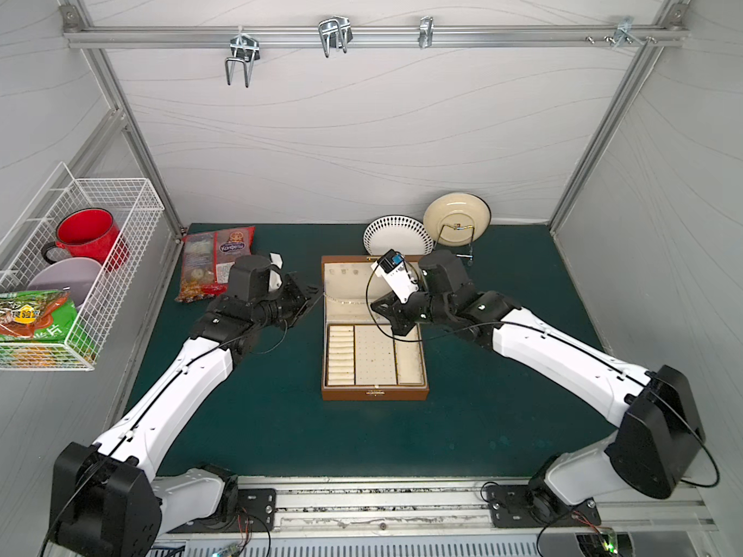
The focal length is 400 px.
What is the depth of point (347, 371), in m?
0.870
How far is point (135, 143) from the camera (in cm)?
100.0
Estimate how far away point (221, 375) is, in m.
0.547
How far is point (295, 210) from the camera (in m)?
1.227
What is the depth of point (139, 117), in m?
0.978
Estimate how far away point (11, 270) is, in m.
0.616
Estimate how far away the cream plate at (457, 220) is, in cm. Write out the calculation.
Opposite edges: (423, 220), (491, 220)
Actual size ~ 18.1 cm
Size in the image = 491 - 423 = 68 px
Distance from the camera = focal length * actual size / size in the image = 400 * 18.1 / 68 = 106.5 cm
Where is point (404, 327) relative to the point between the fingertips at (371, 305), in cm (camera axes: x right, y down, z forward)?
5.5, 2.8, -8.8
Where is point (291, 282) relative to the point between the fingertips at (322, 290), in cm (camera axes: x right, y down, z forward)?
-4.8, -2.2, -9.4
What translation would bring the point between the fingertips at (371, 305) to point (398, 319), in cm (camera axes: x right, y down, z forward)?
4.3, 1.3, -9.9
